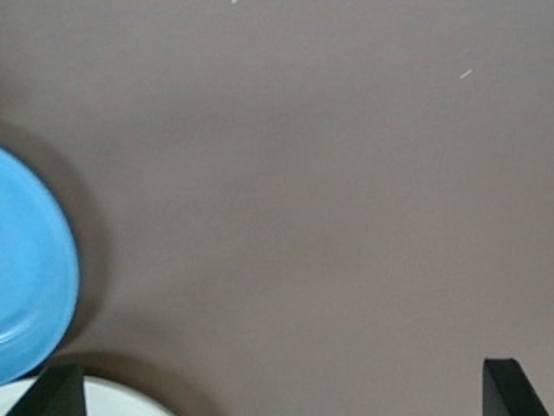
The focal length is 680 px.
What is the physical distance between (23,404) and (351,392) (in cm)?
41.2

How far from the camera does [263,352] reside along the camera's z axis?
51.7 centimetres

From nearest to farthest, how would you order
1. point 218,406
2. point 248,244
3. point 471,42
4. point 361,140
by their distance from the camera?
point 471,42 < point 361,140 < point 248,244 < point 218,406

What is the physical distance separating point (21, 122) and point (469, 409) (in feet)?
1.27

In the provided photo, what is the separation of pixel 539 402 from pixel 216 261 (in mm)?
376

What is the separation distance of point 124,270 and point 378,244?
7.22 inches

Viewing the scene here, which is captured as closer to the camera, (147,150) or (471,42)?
(471,42)

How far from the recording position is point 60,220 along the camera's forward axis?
47.3cm

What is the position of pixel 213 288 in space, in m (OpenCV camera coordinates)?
(-0.045, 0.057, 0.502)

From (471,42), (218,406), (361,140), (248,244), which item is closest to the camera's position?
(471,42)

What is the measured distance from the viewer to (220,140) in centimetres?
46.2

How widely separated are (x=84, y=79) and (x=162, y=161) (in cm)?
7.6

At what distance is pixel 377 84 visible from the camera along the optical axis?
0.44m

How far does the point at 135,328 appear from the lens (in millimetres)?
518

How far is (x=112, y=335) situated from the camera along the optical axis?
20.49 inches

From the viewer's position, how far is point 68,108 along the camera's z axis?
1.520ft

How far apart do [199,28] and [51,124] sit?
123mm

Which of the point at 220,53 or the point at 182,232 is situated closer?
the point at 220,53

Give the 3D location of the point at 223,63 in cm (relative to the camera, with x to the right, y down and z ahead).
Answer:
(-3.5, -9.6, 44.4)

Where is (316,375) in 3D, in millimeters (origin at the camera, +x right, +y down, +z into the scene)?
(30, 124, 521)

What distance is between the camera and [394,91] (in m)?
0.44

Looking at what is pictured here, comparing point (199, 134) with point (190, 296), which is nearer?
point (199, 134)

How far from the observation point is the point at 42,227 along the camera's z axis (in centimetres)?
48.0
